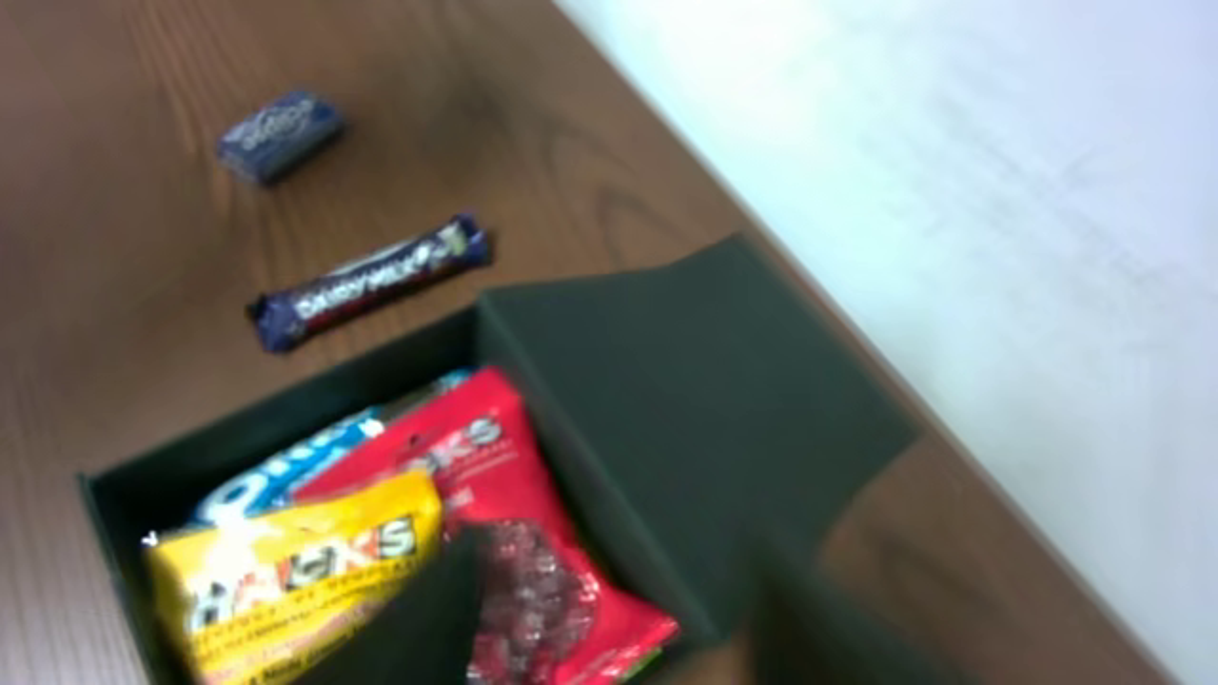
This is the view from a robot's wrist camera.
**Question:** How long is the blue chocolate bar at pixel (286, 132) physically in mm? A rough figure will do. Return JSON.
**Answer:** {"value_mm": 80}

**Question:** Does the blue chocolate bar at pixel (286, 132) stretch wider than 80 mm? Return JSON.
**Answer:** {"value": false}

**Question:** closer to camera: the yellow packet at pixel (273, 581) or the blue chocolate bar at pixel (286, 132)? Return JSON.
**Answer:** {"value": "yellow packet"}

**Question:** distance from camera to the red packet at pixel (568, 630) in mm? A rough figure will do. Return JSON.
**Answer:** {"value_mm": 272}

